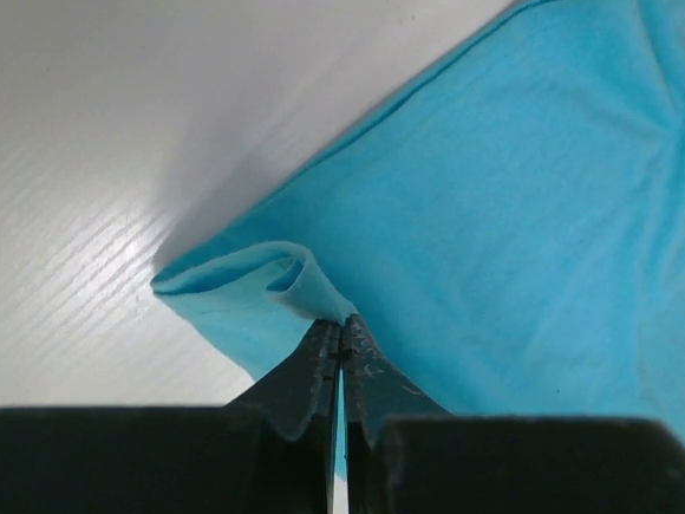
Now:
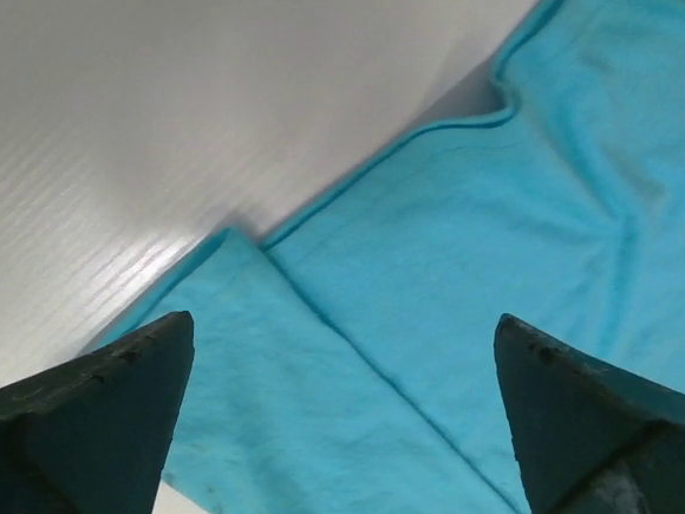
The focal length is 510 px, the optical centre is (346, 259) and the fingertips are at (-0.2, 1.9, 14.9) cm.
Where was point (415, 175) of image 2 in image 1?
[513, 53]
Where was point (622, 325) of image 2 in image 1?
[676, 226]
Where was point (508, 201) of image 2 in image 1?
[589, 89]
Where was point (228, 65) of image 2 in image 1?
out of view
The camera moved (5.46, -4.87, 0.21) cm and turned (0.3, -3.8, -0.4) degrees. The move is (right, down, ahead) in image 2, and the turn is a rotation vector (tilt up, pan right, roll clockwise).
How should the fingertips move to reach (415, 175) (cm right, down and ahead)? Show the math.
In image 1: (513, 53)
Lens distortion: small
Corrected for the turn = (513, 53) rotated by (-0.3, 3.8, 0.4) degrees = (552, 52)
Parallax in x = 552 - 415 = 137 px
Pixels from centre = 552 - 346 = 206 px
Depth = (focal length * move right - pixels from centre * move ahead) / parallax = (510 * 5.46 - 206 * 0.21) / 137 = (2784.6 - 43.26) / 137 = 2741.34 / 137 = 20.0 cm
Right of the camera = (x - centre x) * depth / focal length = (415 - 346) * 20.0 / 510 = 2.7 cm
Down from the camera = (y - centre y) * depth / focal length = (175 - 259) * 20.0 / 510 = -3.3 cm
Offset = (right, down, depth) - fingertips = (2.7, -3.3, 20.0) - (-0.2, 1.9, 14.9) = (2.9, -5.2, 5.1) cm
Between the fingers? no
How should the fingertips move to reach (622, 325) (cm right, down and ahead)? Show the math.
In image 1: (676, 226)
Lens distortion: small
Corrected for the turn = (676, 226) rotated by (-0.3, 3.8, 0.4) degrees = (726, 230)
Parallax in x = 726 - 622 = 104 px
Pixels from centre = 726 - 346 = 380 px
Depth = (focal length * move right - pixels from centre * move ahead) / parallax = (510 * 5.46 - 380 * 0.21) / 104 = (2784.6 - 79.8) / 104 = 2704.8 / 104 = 26.0 cm
Right of the camera: about 14.3 cm
Down from the camera: about 3.4 cm
Offset = (right, down, depth) - fingertips = (14.3, 3.4, 26.0) - (-0.2, 1.9, 14.9) = (14.5, 1.5, 11.1) cm
Between the fingers? no
